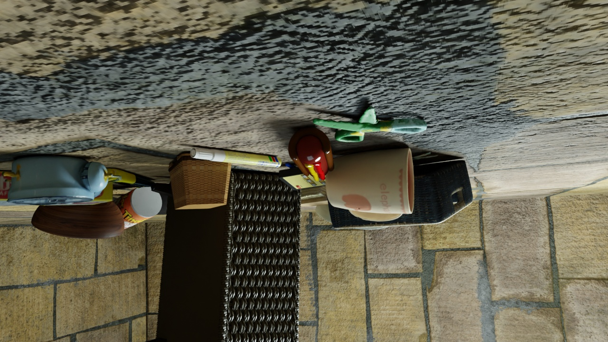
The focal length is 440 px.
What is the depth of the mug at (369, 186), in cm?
56.9
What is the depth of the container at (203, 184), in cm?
56.1
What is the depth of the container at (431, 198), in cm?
69.1
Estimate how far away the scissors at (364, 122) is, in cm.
39.3
